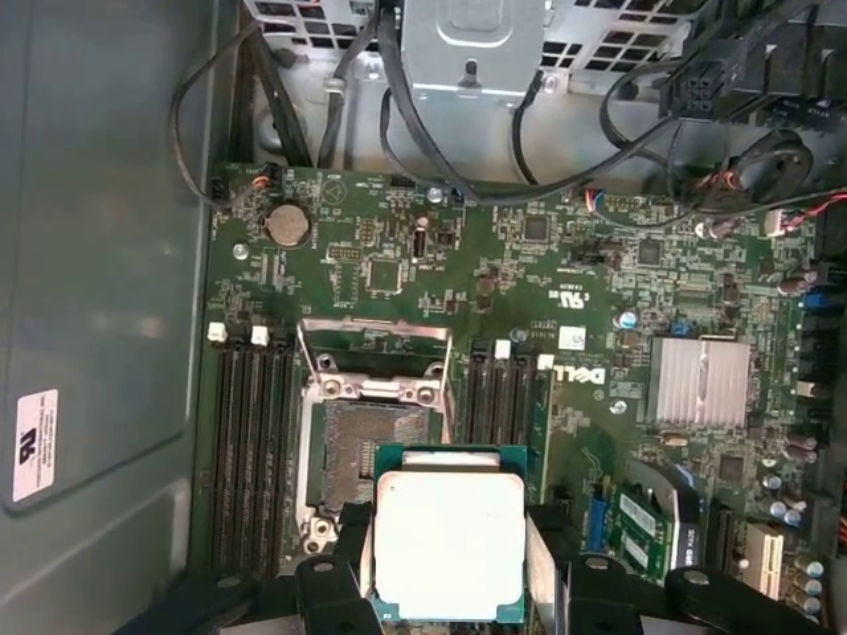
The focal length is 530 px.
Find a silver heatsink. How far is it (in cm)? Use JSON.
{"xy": [702, 376], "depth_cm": 25.7}
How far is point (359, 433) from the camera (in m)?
0.260
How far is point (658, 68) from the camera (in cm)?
25.3
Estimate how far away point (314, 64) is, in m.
0.280
